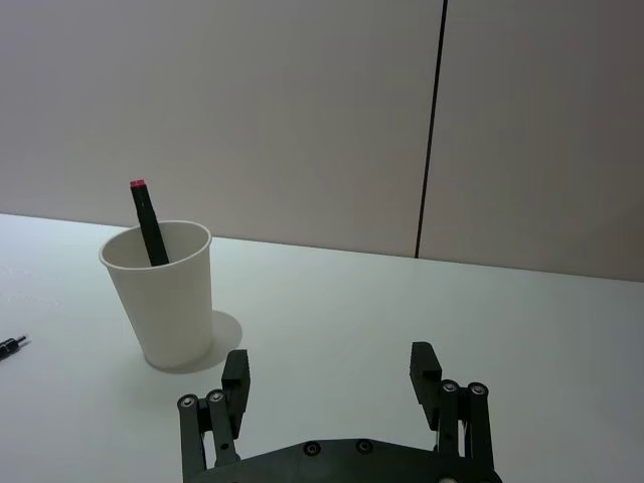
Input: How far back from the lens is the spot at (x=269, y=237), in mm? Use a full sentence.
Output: The estimated depth of the spot at (x=269, y=237) from the camera is 571 mm.
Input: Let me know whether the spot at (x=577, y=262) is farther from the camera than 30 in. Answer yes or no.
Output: No
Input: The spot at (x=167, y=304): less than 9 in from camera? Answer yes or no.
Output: No
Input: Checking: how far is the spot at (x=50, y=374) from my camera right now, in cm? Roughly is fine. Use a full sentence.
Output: The depth of the spot at (x=50, y=374) is 36 cm.
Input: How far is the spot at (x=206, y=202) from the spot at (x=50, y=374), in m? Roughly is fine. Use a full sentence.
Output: The segment joining the spot at (x=206, y=202) and the spot at (x=50, y=374) has a length of 0.29 m.
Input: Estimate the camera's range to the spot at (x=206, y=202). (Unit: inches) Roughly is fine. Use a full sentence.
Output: The distance from the camera to the spot at (x=206, y=202) is 23 in.
